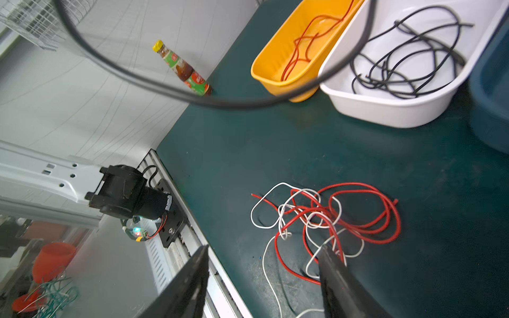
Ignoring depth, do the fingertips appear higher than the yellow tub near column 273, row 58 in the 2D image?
No.
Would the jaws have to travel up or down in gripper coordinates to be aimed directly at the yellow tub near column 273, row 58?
Up.
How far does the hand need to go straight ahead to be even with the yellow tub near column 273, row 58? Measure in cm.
41.3 cm.
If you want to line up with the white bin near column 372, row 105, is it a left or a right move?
Right.
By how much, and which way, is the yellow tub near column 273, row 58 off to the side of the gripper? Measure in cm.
Right by 2.7 cm.
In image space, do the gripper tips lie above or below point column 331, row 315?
Above.
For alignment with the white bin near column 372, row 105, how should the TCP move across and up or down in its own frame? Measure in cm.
Right by 13.4 cm, up by 3.8 cm.
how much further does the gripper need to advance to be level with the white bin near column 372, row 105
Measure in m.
0.157 m.
